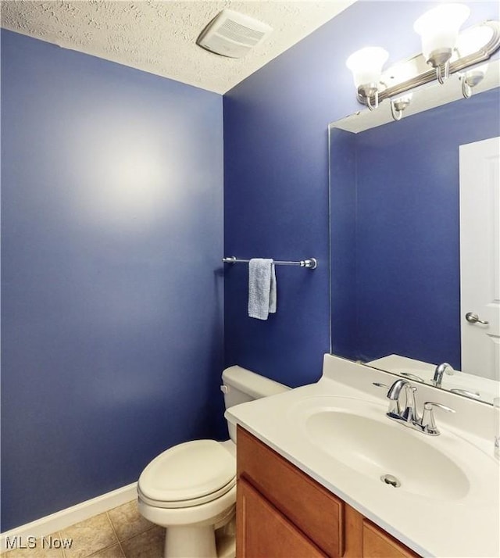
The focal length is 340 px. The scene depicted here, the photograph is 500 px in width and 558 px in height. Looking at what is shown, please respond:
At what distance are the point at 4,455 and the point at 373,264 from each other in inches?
71.3

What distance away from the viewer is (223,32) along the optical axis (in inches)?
58.9

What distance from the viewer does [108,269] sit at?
177 cm

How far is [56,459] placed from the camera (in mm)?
1667

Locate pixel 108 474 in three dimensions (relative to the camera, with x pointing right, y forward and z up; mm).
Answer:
(-750, 1814, -1036)

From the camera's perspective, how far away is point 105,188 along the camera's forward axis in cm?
174

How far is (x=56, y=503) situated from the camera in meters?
1.67

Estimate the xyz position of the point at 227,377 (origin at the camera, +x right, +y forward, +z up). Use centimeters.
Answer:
(-12, 190, -54)

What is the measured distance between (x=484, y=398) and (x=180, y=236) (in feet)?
5.21

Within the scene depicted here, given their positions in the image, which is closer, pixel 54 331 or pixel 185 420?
pixel 54 331

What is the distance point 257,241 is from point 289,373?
2.34 feet

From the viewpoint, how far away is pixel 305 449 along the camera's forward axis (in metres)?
0.94

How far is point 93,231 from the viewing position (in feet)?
5.65

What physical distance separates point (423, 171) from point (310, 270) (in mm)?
604

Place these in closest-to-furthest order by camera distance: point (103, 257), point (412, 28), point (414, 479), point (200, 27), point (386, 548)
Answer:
point (386, 548), point (414, 479), point (412, 28), point (200, 27), point (103, 257)

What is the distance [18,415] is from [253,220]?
1473 mm

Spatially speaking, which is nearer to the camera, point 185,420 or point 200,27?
point 200,27

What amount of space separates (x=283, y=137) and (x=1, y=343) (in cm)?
161

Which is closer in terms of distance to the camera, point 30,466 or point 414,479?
point 414,479

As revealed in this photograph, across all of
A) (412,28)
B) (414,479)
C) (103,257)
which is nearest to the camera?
(414,479)

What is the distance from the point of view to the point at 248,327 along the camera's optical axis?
6.44 ft

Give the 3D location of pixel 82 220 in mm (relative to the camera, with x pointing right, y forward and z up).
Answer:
(-826, 1690, 287)

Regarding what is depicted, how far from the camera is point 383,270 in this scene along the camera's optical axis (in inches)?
52.5
